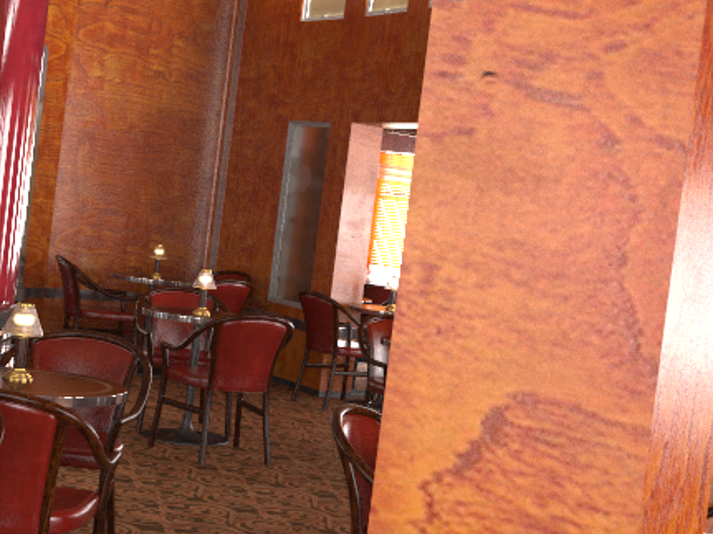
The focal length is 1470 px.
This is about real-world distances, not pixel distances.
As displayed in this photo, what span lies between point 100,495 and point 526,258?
3511 millimetres

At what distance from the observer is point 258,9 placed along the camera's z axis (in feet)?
40.3

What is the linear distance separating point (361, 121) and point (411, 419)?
9.48 meters

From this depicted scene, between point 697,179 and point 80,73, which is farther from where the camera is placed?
point 80,73

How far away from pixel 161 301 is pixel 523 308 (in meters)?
7.84

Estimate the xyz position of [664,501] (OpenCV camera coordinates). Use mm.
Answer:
(297, 228, 1395)

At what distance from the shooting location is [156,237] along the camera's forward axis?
1227cm

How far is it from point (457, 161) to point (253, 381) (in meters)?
6.56

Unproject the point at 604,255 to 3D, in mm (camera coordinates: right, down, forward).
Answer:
(226, -11, 1325)

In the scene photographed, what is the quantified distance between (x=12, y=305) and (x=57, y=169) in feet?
18.0

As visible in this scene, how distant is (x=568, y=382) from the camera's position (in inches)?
52.7

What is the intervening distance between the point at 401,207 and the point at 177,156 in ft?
6.82

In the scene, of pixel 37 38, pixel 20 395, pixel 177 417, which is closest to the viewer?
pixel 20 395

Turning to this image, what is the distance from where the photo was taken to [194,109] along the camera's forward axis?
40.6 ft

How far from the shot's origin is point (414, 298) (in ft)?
4.61

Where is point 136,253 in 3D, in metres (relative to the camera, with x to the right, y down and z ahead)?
(-1.76, -0.10, 12.15)

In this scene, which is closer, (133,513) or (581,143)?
(581,143)

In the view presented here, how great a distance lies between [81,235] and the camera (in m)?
11.8

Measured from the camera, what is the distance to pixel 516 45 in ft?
4.48

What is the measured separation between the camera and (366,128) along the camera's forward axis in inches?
433

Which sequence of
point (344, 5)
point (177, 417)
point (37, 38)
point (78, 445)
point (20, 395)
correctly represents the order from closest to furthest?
point (20, 395) < point (78, 445) < point (37, 38) < point (177, 417) < point (344, 5)

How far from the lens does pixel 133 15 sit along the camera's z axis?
1188 centimetres

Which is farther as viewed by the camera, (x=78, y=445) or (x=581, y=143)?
(x=78, y=445)
